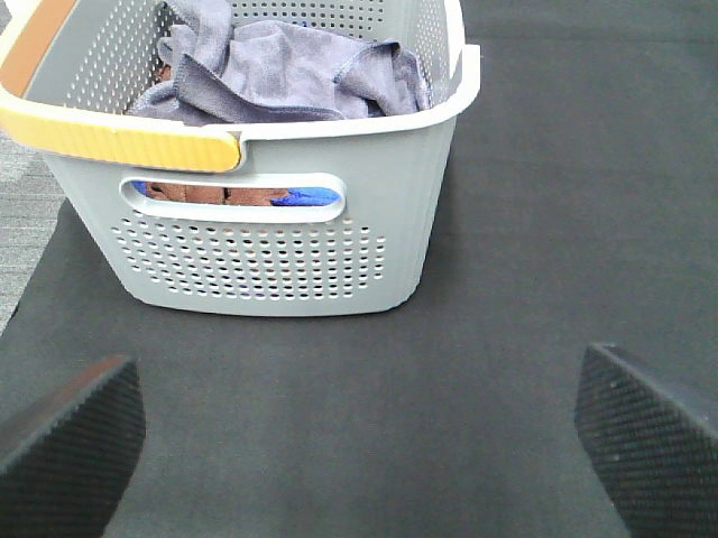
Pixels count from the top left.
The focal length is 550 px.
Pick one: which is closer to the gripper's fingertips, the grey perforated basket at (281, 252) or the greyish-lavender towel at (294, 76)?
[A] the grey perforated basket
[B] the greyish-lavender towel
A

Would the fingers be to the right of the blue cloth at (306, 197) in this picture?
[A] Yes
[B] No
A

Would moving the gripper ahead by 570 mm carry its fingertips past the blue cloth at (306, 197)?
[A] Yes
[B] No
A

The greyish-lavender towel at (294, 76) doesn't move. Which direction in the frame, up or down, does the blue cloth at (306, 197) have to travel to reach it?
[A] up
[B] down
A

